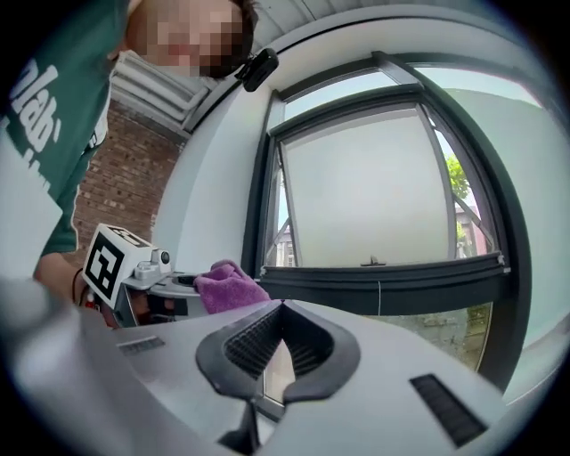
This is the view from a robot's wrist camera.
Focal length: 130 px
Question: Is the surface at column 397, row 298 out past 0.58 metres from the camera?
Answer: no

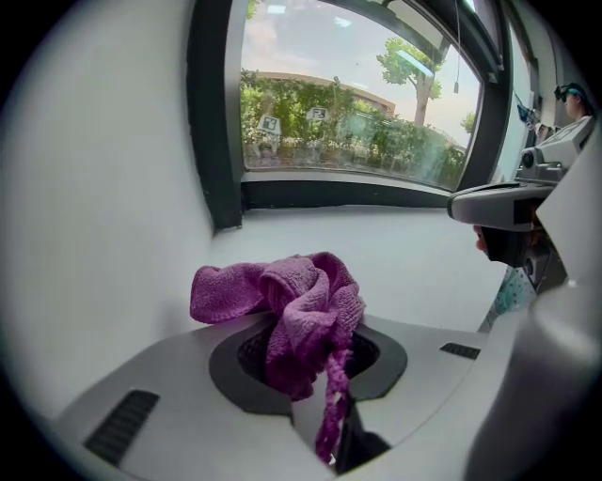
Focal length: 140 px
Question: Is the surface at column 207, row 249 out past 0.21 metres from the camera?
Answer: no

